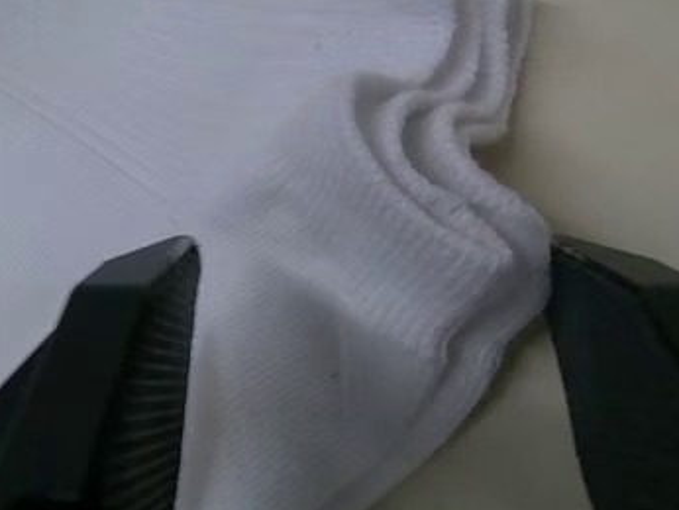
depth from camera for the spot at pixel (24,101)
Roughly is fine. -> Approximately 16 cm
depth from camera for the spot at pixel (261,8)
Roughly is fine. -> Approximately 13 cm
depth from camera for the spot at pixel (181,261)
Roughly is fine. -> Approximately 9 cm
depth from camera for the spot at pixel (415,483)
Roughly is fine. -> Approximately 11 cm
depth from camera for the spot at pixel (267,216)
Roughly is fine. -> Approximately 11 cm
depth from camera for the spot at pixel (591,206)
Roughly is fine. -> Approximately 11 cm
